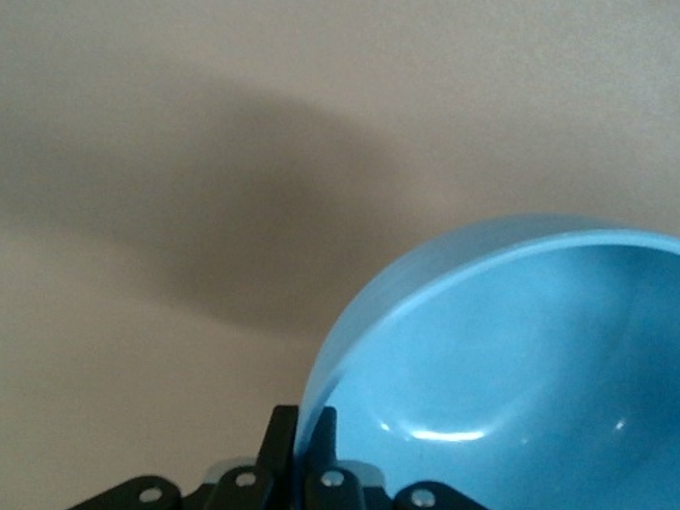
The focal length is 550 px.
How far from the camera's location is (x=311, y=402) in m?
0.134

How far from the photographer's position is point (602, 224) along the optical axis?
12.8 cm

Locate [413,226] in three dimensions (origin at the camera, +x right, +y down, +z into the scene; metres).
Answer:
(0.042, -0.016, 0.312)

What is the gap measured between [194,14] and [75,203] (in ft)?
0.398

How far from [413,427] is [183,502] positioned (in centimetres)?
10.1

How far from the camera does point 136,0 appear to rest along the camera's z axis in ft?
0.844

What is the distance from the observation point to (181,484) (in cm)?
38.9

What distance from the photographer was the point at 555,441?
191 millimetres

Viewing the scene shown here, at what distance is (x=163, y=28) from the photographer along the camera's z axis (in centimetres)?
26.3

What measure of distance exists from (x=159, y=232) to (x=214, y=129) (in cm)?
6.8

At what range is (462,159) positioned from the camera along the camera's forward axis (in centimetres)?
29.6

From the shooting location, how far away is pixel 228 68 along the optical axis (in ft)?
0.892

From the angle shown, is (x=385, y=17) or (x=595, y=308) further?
(x=385, y=17)

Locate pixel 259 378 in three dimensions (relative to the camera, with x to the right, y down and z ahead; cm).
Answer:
(-5.2, 8.0, 35.2)

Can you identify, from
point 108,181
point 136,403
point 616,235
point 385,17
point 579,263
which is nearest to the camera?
point 616,235

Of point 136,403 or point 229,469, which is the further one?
point 136,403

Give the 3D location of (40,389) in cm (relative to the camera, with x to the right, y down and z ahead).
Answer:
(-19.5, 8.7, 35.0)

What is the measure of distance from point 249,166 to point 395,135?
0.262 feet

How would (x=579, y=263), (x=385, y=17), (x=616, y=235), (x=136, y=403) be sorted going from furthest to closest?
(x=136, y=403) → (x=385, y=17) → (x=579, y=263) → (x=616, y=235)

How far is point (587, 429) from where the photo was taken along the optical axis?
0.186 metres

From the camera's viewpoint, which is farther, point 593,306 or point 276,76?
point 276,76

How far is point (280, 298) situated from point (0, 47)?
0.637ft

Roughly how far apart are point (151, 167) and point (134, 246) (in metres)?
0.049
